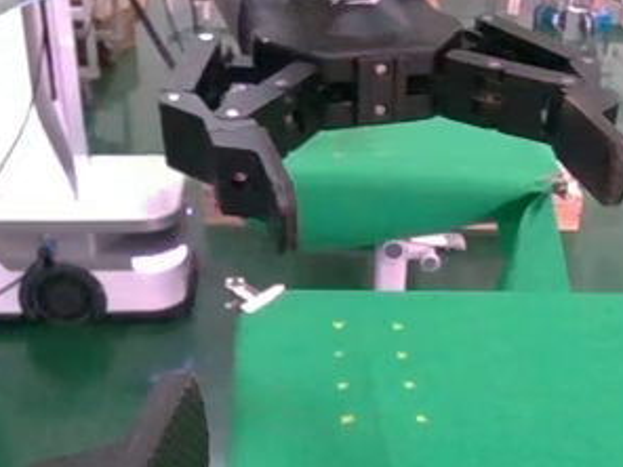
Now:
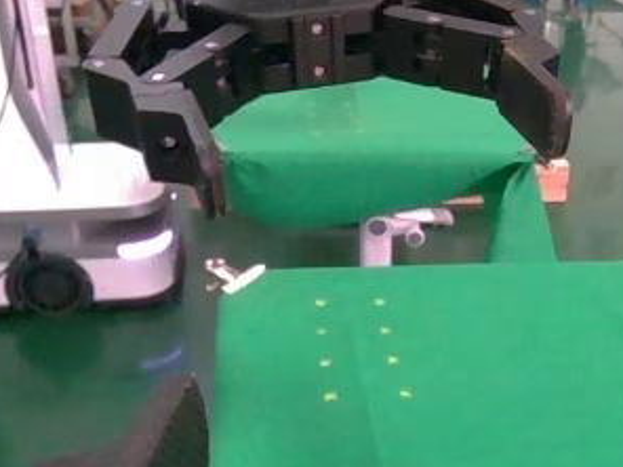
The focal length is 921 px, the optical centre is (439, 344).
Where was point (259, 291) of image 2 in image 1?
[277, 311]
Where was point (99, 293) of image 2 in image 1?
[112, 305]
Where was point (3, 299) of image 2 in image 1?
[16, 307]
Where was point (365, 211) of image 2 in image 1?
[383, 234]
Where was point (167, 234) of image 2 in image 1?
[182, 249]
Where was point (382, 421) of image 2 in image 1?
[396, 445]
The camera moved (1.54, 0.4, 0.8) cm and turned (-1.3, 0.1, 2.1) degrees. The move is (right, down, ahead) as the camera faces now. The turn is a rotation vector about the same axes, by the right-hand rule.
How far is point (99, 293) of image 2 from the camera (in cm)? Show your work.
In image 1: (112, 305)
Lens distortion: small
Without the rotation = (112, 305) rotated by (1.3, -0.1, -2.1) degrees = (108, 296)
Disparity in x = 108 - 99 = 9 px, too small to triangulate
Depth ≈ 199.9 cm
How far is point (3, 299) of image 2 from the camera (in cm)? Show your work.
In image 1: (16, 307)
Lens distortion: small
Without the rotation = (16, 307) rotated by (1.3, -0.1, -2.1) degrees = (12, 302)
Disparity in x = 12 - 3 = 9 px, too small to triangulate
Depth ≈ 199.0 cm
